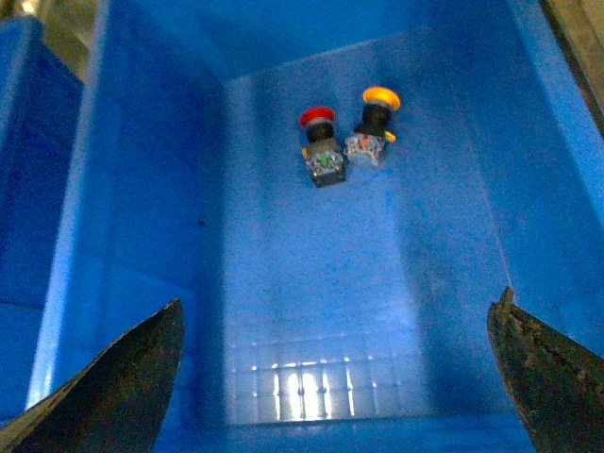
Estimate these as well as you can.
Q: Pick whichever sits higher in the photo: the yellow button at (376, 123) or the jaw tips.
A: the yellow button at (376, 123)
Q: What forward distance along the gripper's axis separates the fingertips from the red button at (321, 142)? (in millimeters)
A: about 316 mm
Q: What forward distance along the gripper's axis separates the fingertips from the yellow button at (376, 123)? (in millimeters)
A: about 325 mm
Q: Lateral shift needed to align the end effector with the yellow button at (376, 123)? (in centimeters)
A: right 6.9 cm
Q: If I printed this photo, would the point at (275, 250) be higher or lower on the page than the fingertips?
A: higher
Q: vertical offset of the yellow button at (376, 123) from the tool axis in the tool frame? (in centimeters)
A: down 3.0 cm
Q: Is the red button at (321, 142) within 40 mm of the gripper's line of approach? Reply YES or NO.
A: NO
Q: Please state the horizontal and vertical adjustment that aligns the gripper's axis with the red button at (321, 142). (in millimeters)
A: right 11 mm / down 49 mm
